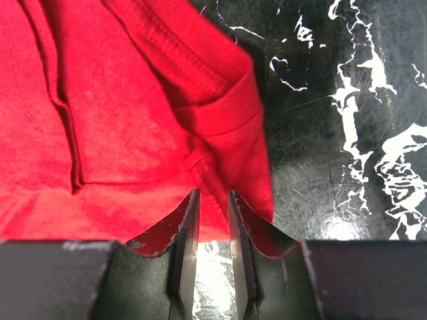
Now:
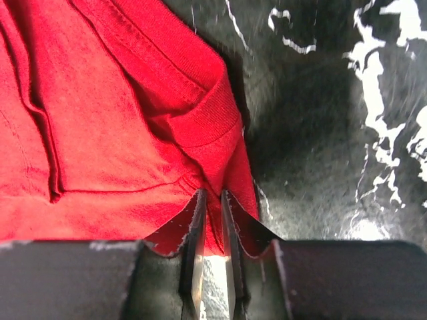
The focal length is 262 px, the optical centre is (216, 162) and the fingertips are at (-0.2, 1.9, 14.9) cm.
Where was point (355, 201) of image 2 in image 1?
[333, 208]
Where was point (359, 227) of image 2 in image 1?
[335, 229]
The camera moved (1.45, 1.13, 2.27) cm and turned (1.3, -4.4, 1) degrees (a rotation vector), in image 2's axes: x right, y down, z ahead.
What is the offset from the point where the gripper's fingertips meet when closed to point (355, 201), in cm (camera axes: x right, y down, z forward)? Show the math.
Same point in image 1: (333, 208)
Lens distortion: small
With the camera's turn undone = (333, 208) rotated by (-1.3, 4.4, -1) degrees = (359, 214)
Disparity in y = 214 - 201 = 13 px
Pixels from centre = 214 - 162 = 52 px
Depth = (focal length · move down - pixels from centre · move ahead) / disparity = (262 · 1.13 - 52 · 2.27) / 13 = (296.06 - 118.04) / 13 = 178.02 / 13 = 13.7 cm
Right of the camera = (x - centre x) · depth / focal length = (355 - 216) · 13.7 / 262 = 7.3 cm
Down from the camera = (y - centre y) · depth / focal length = (201 - 162) · 13.7 / 262 = 2.0 cm
From the fingertips = (right, down, depth) - fingertips = (7.3, 2.0, 13.7) - (-0.2, 1.9, 14.9) = (7.5, 0.1, -1.2) cm
Is that point where the fingertips would close? no
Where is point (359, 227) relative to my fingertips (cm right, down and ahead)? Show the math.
Same point in image 1: (335, 229)
Lens distortion: small
With the camera's turn undone = (335, 229) rotated by (-1.3, 4.4, -1) degrees = (362, 236)
Disparity in y = 236 - 227 = 9 px, too small to triangulate
Depth by eye ≈ 13.5 cm
Right of the camera = (x - centre x) · depth / focal length = (359 - 216) · 13.5 / 262 = 7.4 cm
Down from the camera = (y - centre y) · depth / focal length = (227 - 162) · 13.5 / 262 = 3.3 cm
From the fingertips = (right, down, depth) - fingertips = (7.4, 3.3, 13.5) - (-0.2, 1.9, 14.9) = (7.6, 1.4, -1.4) cm
Is that point where the fingertips would close? no
